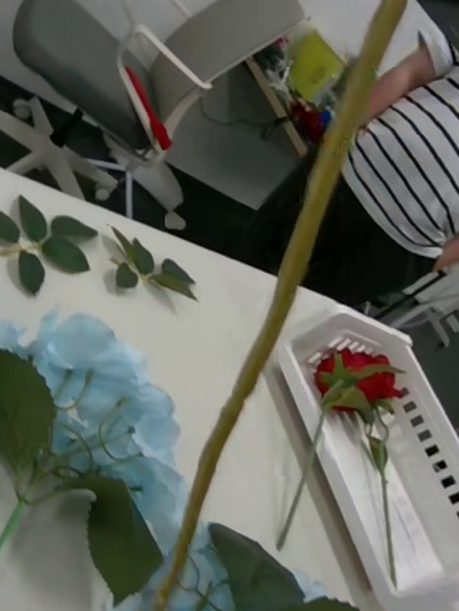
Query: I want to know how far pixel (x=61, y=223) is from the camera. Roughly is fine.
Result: 0.6 m
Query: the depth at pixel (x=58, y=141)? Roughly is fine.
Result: 1.8 m
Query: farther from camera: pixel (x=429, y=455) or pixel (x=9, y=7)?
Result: pixel (x=9, y=7)
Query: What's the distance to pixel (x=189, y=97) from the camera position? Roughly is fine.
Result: 1.5 m
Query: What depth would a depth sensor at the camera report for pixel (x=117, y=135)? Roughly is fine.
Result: 1.6 m
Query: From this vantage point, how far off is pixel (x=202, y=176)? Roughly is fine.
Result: 2.9 m
